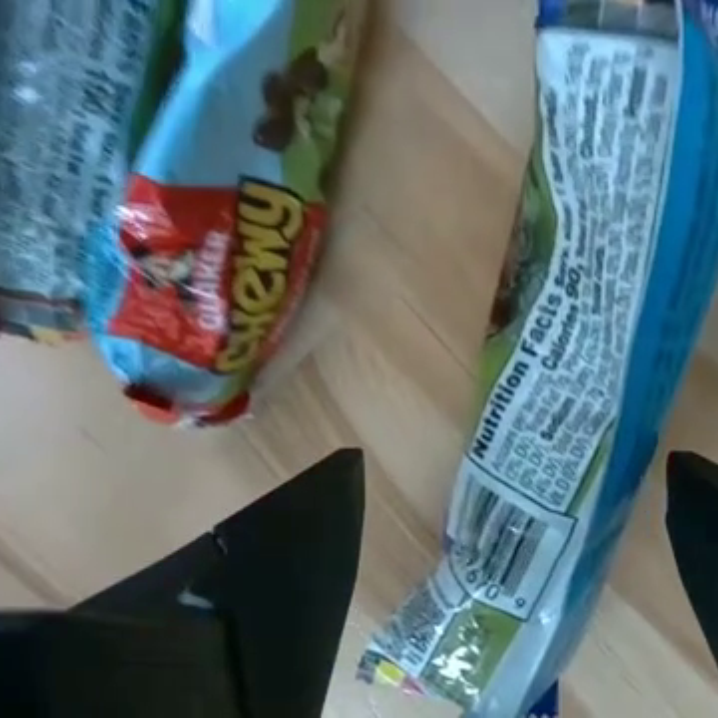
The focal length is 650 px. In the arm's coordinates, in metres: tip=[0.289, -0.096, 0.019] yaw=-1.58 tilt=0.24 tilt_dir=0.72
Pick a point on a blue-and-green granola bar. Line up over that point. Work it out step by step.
Blue-and-green granola bar: at (581, 379)
Where the gripper would land: (515, 477)
Error right in the picture ≈ 0.011 m
Error up in the picture ≈ 0.019 m
Picture right, in the arm's axes = (cos(yaw), sin(yaw)) = (cos(-1.58), sin(-1.58)) = (-0.009, -1.000)
Picture up, in the arm's axes = (-sin(yaw), cos(yaw)) = (1.000, -0.009)
Move = error right × picture right + error up × picture up = 0.011 × (-0.009, -1.000) + 0.019 × (1.000, -0.009) = (0.019, -0.011) m
Goal = tip + move = (0.289, -0.096) + (0.019, -0.011) = (0.308, -0.107) m
Distance to move = √(0.019² + (-0.011)²) = 0.022 m
Lined up before moving (within 0.02 m)? 0.022 ≥ 0.02, so no
